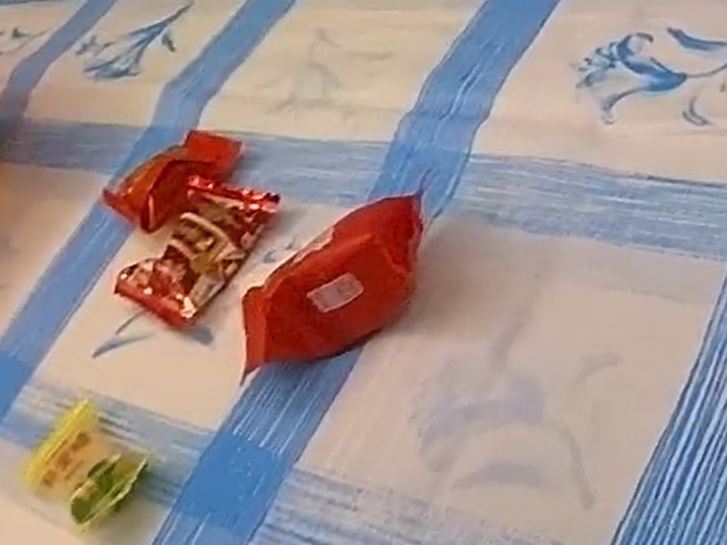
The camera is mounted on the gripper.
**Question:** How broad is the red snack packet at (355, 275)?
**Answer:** 0.03 m.

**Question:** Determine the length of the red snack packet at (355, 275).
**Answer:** 0.06 m.

